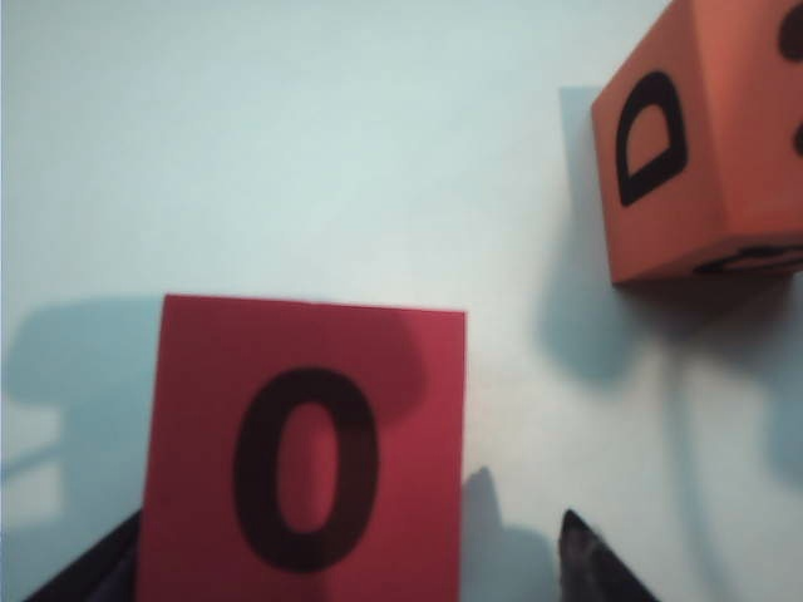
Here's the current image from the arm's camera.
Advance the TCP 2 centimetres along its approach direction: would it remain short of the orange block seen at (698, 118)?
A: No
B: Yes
B
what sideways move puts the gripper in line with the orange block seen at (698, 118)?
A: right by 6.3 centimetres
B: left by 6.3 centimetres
A
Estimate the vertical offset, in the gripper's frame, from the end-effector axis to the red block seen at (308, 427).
Up by 1.9 centimetres.
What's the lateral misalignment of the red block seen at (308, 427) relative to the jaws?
Left by 0.7 centimetres.
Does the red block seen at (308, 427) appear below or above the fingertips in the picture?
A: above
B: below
A
